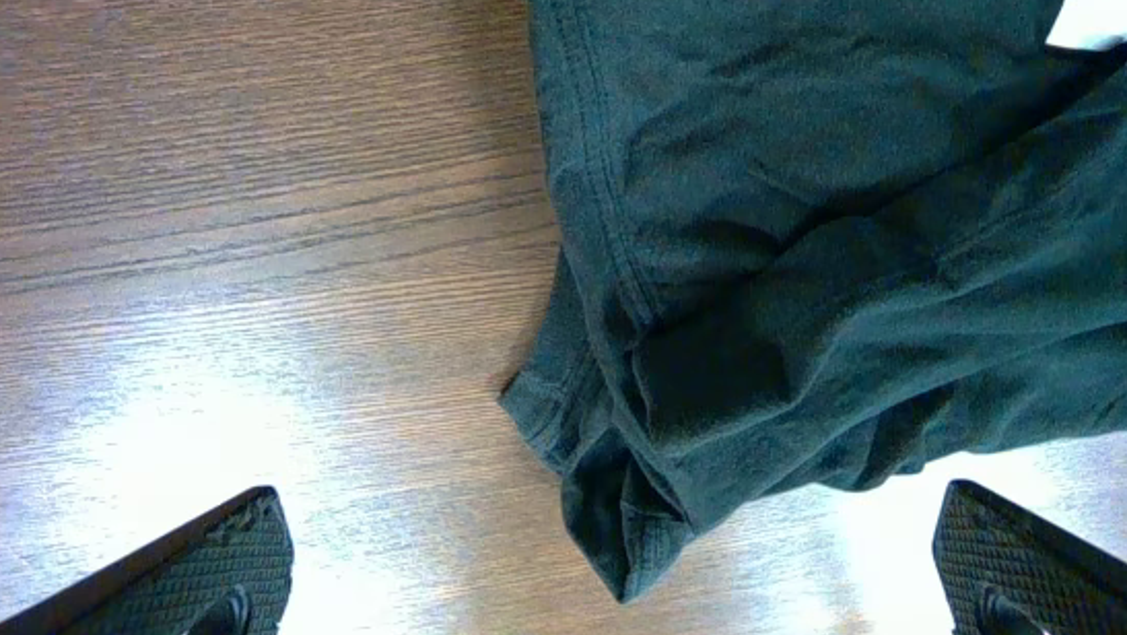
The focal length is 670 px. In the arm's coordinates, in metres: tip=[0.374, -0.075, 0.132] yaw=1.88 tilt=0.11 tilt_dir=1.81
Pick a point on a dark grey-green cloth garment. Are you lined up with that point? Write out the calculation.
Dark grey-green cloth garment: pixel (915, 217)
Where the gripper would land: (572, 223)
Gap right in the image ~ 0.101 m
Gap up in the image ~ 0.002 m
Image right, in the arm's axes = (cos(yaw), sin(yaw)) = (cos(1.88), sin(1.88)) = (-0.304, 0.953)
Image up, in the arm's axes = (-sin(yaw), cos(yaw)) = (-0.953, -0.304)
Move = gap right * image right + gap up * image up = 0.101 * (-0.304, 0.953) + 0.002 * (-0.953, -0.304) = (-0.033, 0.096) m
New position = tip + move = (0.374, -0.075) + (-0.033, 0.096) = (0.341, 0.021) m
Length of the move = sqrt((-0.033)**2 + 0.096**2) = 0.102 m
Lined up (within 0.02 m)? 0.102 >= 0.02, so no
